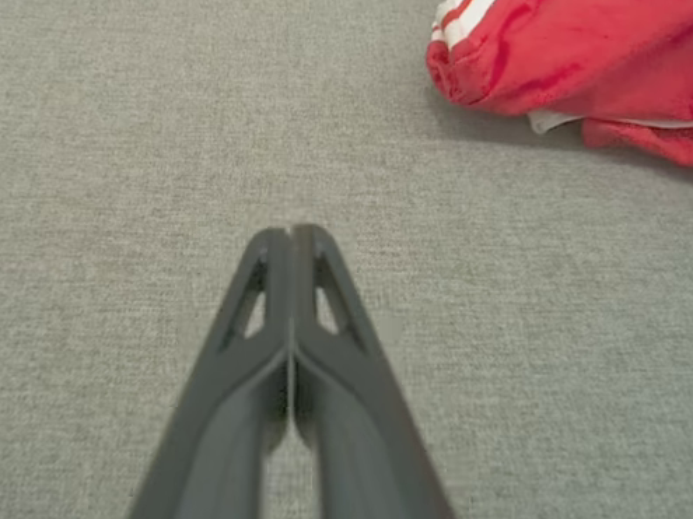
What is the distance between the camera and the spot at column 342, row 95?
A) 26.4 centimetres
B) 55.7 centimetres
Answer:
A
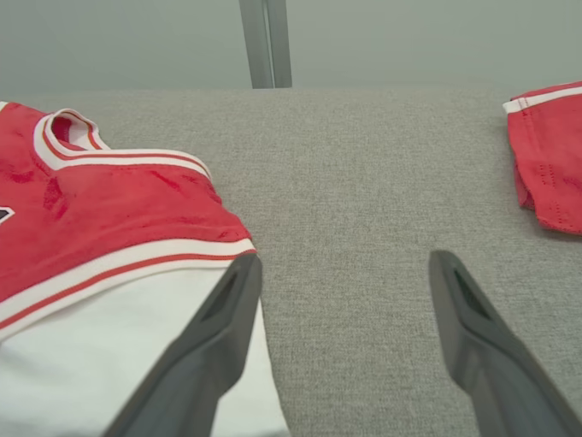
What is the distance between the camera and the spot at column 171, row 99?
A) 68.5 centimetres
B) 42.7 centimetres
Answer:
B
